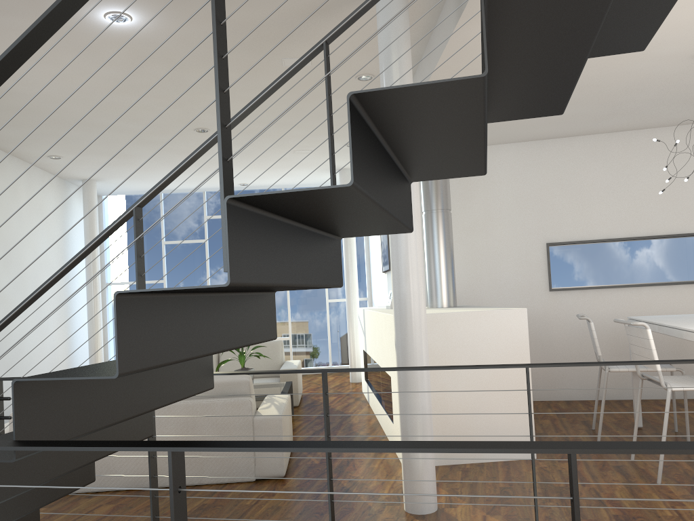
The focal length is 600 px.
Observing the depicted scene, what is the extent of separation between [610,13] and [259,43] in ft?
7.37

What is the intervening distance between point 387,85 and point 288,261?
150 cm

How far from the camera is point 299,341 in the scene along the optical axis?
7.74 meters

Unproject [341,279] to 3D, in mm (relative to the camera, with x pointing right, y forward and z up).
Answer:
(-17, 2010, -12)

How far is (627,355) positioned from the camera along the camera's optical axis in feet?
16.1

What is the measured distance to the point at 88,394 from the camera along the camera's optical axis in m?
1.46

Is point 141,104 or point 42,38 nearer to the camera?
point 42,38

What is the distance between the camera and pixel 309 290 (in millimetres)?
7768

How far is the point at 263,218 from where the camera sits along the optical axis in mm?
1320

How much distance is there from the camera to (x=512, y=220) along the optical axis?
5.14 m

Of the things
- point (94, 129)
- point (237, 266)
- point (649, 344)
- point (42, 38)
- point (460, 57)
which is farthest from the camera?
point (94, 129)

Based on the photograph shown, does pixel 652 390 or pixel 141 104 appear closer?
pixel 141 104

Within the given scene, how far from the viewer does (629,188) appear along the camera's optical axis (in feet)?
16.2

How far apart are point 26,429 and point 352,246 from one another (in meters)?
5.59

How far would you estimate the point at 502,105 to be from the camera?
1.75m

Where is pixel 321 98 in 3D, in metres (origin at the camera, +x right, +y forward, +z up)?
(-0.18, 4.34, 1.29)

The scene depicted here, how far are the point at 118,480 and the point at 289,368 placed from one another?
93.6 inches

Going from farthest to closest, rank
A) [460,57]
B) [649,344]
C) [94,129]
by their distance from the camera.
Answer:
[94,129] > [460,57] > [649,344]

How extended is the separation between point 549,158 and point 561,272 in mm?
970

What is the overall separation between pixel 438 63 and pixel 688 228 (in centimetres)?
285

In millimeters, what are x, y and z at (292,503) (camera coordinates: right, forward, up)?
(-258, 2840, -1074)

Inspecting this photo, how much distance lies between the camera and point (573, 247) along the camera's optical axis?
16.8 ft

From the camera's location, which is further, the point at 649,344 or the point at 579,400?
the point at 579,400
